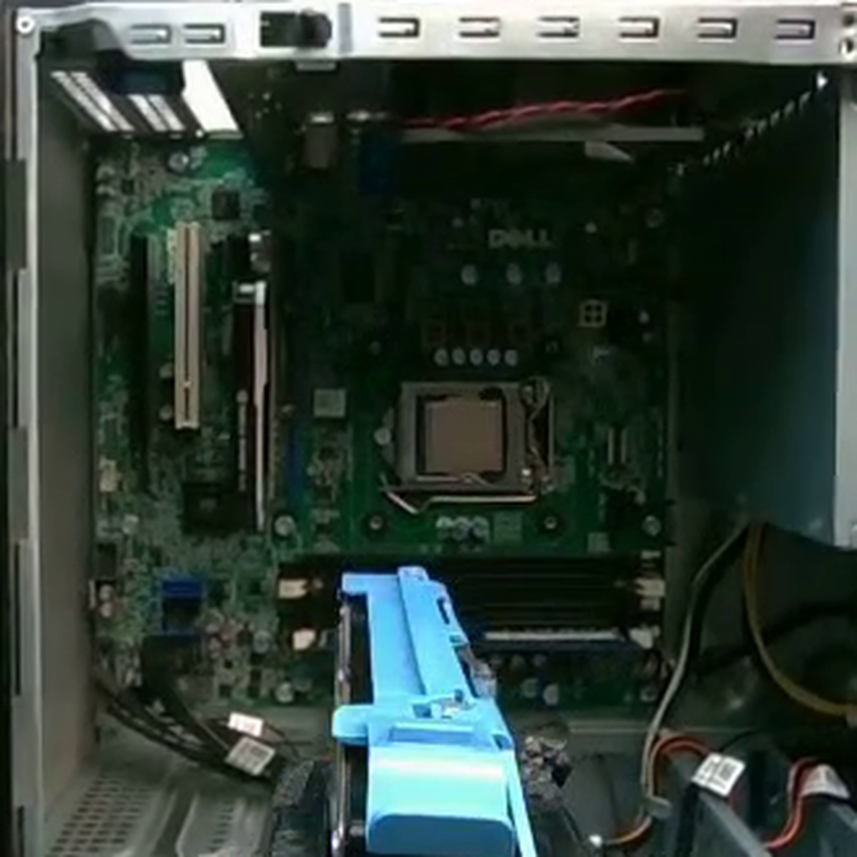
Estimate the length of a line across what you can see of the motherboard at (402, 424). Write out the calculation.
True size ≈ 24.4 cm
Edges: (97, 424), (667, 424)
Size in the image = 667 − 97 = 570 px
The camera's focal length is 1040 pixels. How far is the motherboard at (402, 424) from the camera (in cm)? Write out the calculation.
Distance = focal length × true size / size in the image = 1040 × 24.4 / 570 = 44.5 cm
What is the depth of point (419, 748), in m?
0.138
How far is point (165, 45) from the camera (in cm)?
28.3
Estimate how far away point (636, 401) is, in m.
0.443
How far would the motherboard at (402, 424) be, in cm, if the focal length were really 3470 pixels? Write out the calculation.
Distance = focal length × true size / size in the image = 3470 × 24.4 / 570 = 148.5 cm
